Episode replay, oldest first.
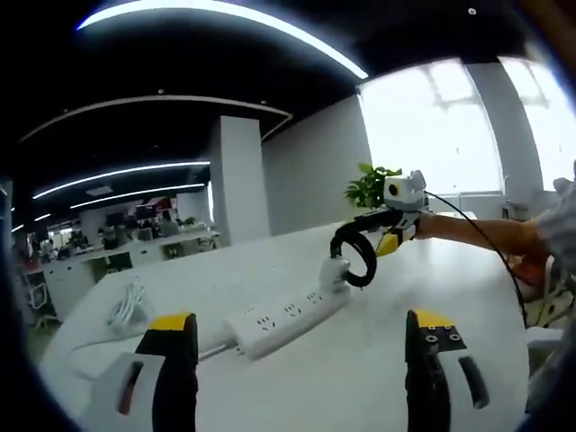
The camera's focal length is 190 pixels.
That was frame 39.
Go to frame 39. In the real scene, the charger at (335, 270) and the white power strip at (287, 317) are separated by 0.104 m, point to point.
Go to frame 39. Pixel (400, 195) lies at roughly 0.326 m from the camera.
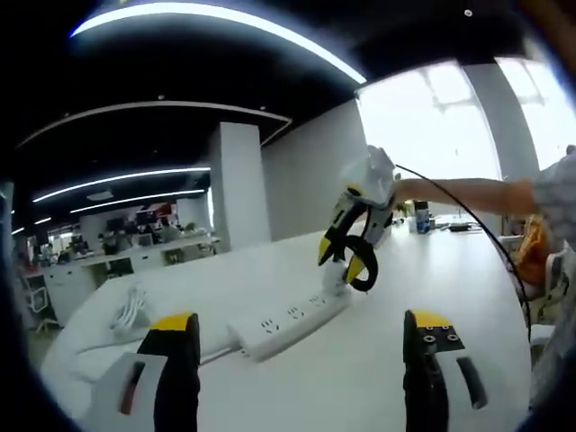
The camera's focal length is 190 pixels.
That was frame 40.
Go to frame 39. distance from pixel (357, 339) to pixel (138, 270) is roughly 0.892 m
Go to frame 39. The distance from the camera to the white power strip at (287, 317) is 0.237 m.
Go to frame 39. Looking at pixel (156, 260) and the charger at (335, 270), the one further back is pixel (156, 260).
